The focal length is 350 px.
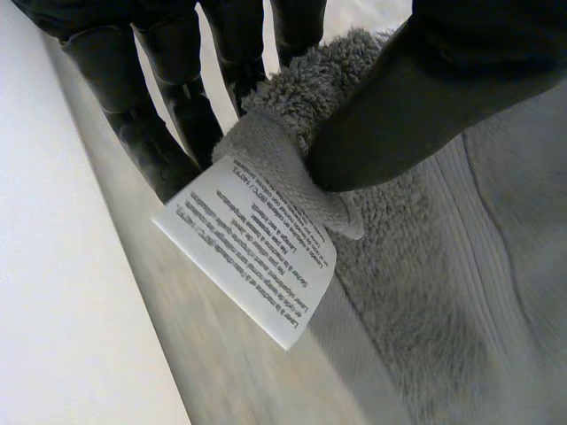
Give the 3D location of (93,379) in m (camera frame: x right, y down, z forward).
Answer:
(-0.287, 0.247, 0.519)

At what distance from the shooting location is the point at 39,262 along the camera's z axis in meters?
0.54

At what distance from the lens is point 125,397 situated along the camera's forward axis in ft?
1.77

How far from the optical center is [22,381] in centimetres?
45.6

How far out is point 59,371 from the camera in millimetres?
493

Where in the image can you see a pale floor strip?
(178,328)

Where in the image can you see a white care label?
(252,252)

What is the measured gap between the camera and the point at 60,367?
1.629ft

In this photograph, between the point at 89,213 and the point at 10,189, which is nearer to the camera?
the point at 10,189

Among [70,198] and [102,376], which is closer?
[102,376]

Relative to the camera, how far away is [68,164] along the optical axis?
643mm

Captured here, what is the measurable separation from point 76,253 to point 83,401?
0.23m

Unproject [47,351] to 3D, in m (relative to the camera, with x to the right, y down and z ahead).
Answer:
(-0.339, 0.194, 0.493)

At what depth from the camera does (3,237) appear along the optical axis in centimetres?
51.1

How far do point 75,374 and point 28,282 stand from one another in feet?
0.50

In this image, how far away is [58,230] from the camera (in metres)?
0.58

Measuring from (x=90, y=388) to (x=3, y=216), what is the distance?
29.1 cm

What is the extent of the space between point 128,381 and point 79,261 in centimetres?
21.3
